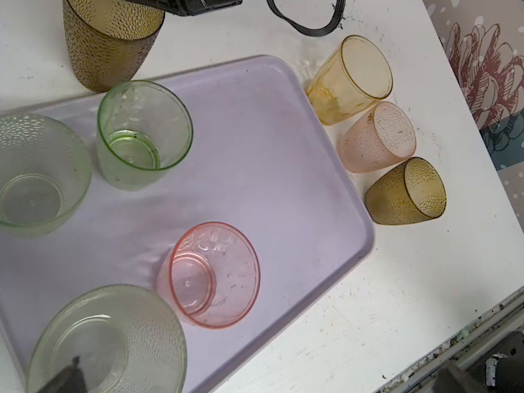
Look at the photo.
If I widen the canvas only on the side where the dark brown dimpled tumbler at (108, 14) lies relative to the gripper, do I extend the right or left edge?
left
To tow the dark brown dimpled tumbler at (108, 14) closer to the centre of the photo, which side of it should the rope be tied to, left or right?
right
